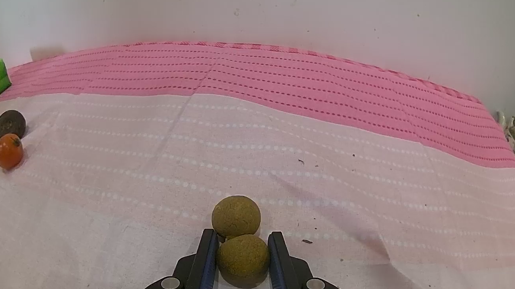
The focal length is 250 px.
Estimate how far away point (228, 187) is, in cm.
15.2
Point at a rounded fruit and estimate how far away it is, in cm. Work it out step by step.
Position in the image: (236, 216)
Opposite edges: (212, 219), (260, 212)
Span in pixels = √((260 − 212)² + (219 − 212)²) = 49 px
Physical span ≈ 2.5 cm
Depth = focal length × physical span / span in pixels = 250 × 2.5 / 49 = 12.8 cm
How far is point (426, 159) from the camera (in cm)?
18.0
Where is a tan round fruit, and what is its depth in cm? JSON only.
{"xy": [242, 259], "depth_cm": 10.4}
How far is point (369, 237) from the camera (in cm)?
12.8
